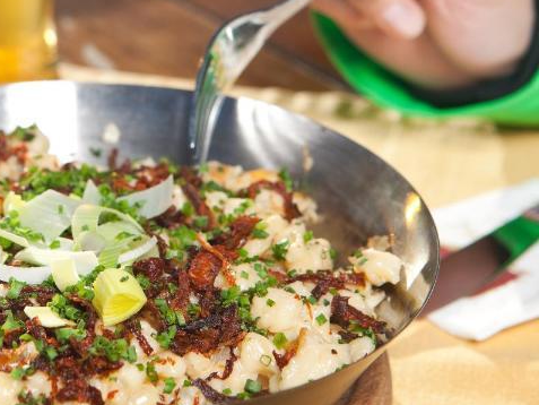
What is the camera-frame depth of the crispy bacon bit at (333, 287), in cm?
81.1
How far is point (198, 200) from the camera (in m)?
0.856
